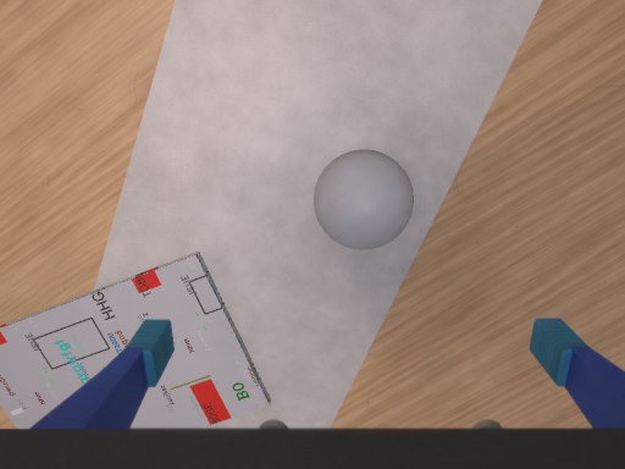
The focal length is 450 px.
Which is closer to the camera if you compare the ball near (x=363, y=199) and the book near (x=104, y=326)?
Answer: ball
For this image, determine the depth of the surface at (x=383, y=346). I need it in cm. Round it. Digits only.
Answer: 37
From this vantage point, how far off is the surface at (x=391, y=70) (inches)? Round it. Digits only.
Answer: 12
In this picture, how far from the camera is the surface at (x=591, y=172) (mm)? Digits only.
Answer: 332
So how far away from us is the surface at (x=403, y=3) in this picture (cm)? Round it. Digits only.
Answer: 30
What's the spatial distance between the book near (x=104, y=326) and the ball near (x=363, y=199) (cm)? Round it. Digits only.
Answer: 23
